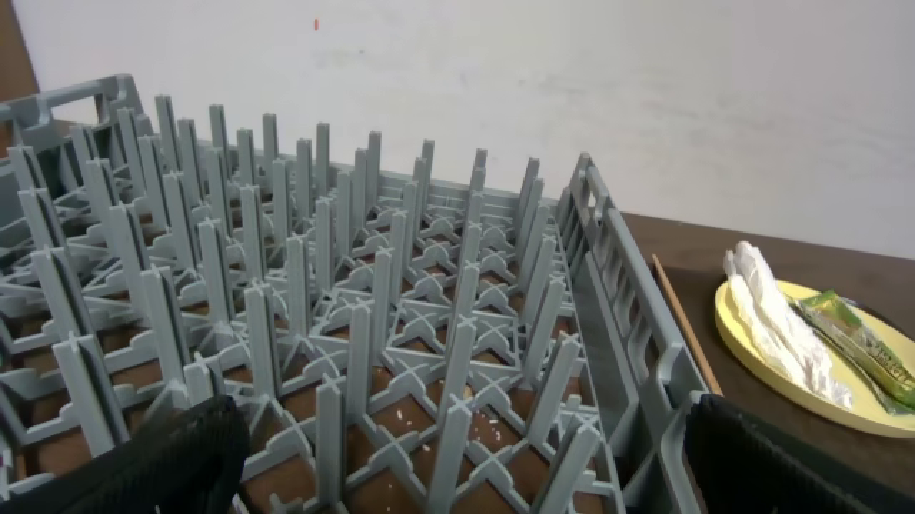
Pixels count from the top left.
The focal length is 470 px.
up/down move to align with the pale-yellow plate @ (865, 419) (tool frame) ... down by 17.4 cm
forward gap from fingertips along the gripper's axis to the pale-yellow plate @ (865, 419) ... 17.2 cm
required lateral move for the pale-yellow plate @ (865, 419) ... right
